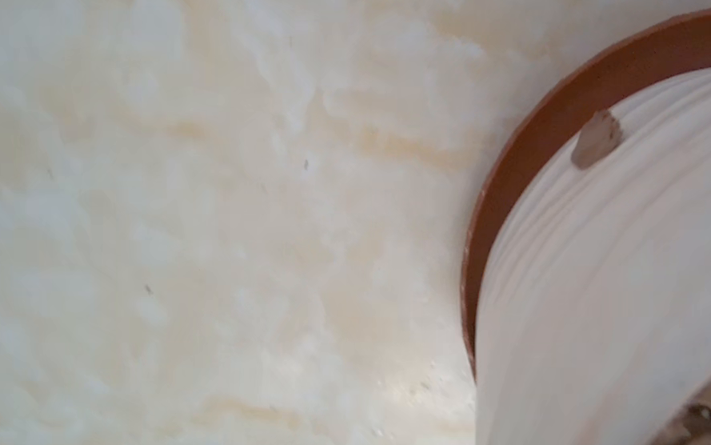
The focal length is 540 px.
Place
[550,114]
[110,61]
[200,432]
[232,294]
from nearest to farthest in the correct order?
1. [550,114]
2. [110,61]
3. [232,294]
4. [200,432]

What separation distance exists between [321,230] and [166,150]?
0.242 feet

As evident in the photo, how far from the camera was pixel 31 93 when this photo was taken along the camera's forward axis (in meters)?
0.251

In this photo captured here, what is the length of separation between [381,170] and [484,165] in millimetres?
44

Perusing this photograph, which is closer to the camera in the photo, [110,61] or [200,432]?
[110,61]

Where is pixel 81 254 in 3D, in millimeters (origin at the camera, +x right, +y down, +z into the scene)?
(-123, 14, 270)

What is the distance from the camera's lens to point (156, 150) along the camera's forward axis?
0.814ft

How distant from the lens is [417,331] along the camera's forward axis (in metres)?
0.251

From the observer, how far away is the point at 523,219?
191mm

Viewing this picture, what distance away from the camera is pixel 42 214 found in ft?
0.875

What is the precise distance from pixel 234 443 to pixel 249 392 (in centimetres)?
3.0

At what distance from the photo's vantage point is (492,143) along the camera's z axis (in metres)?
0.221

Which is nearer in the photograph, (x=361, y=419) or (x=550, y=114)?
(x=550, y=114)

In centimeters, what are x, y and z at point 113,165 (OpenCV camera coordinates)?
(-10.3, -2.3, 25.4)

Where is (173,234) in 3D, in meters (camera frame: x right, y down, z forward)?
(-0.079, 0.005, 0.258)

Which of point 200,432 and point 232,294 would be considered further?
point 200,432

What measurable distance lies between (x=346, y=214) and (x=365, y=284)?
1.25 inches

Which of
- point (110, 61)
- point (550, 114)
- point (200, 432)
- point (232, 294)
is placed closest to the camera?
point (550, 114)

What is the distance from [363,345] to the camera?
0.258m

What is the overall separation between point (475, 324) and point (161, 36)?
172 mm

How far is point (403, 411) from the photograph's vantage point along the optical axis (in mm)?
264

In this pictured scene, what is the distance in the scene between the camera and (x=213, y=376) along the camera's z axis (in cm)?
27.7

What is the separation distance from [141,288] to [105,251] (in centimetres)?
2.2
